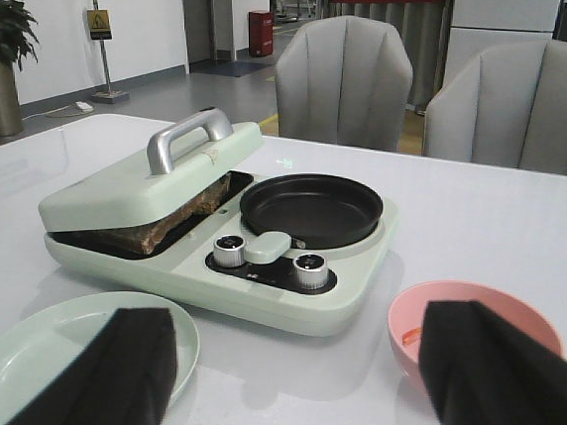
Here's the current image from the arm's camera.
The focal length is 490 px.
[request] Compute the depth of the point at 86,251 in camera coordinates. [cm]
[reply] 50.6
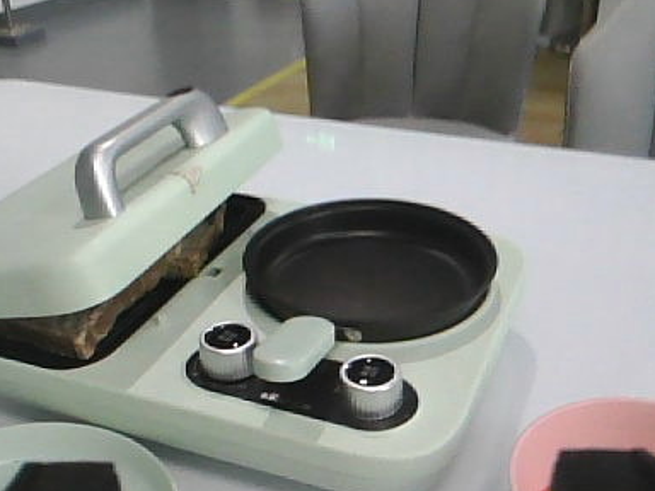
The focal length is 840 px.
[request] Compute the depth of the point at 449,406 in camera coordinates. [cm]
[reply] 43.6
